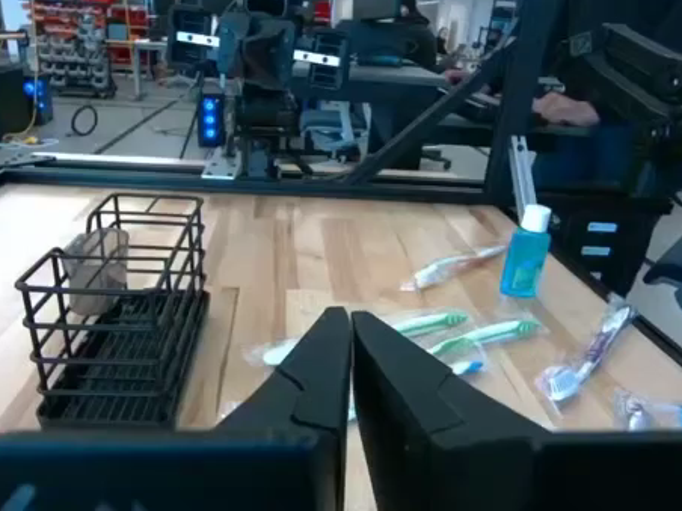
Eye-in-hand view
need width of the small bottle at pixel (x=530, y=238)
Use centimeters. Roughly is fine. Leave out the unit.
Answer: 4
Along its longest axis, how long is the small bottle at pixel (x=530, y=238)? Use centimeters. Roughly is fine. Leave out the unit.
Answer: 10
